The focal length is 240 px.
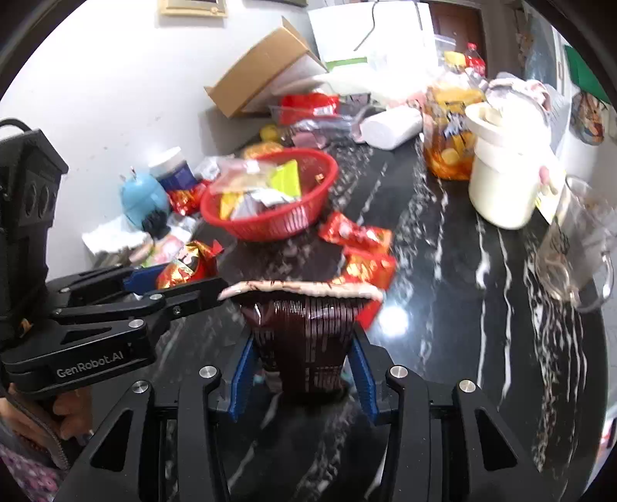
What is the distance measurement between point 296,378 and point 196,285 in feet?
0.251

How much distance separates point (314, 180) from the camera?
315mm

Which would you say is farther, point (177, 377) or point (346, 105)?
point (346, 105)

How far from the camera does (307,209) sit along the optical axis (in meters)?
0.247

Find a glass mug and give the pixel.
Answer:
(579,247)

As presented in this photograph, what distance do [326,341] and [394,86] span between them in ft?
1.955

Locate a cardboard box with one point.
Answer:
(262, 69)

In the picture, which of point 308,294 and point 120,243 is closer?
point 308,294

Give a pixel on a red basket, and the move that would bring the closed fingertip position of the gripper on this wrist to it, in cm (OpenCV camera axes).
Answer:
[278,228], offset (-2.8, -7.3, 11.6)

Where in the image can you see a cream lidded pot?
[508, 178]

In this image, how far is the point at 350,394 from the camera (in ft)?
0.508

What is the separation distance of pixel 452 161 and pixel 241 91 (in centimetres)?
42.3

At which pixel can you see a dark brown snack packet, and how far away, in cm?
[304, 340], 9.8 cm

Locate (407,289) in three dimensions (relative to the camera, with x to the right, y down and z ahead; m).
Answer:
(0.095, 0.023, 0.203)

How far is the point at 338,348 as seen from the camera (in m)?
0.104

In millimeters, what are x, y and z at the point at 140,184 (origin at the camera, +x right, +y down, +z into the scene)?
(-280, -136, 321)

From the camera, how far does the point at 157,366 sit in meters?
0.200

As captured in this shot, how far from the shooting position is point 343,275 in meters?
0.199

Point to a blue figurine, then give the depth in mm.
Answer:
(142,199), 326 mm

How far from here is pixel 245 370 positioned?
8.2 cm

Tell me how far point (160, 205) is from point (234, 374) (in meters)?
0.385

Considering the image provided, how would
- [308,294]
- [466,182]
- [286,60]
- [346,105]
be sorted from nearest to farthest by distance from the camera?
[308,294], [466,182], [286,60], [346,105]

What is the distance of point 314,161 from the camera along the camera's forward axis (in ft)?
1.010
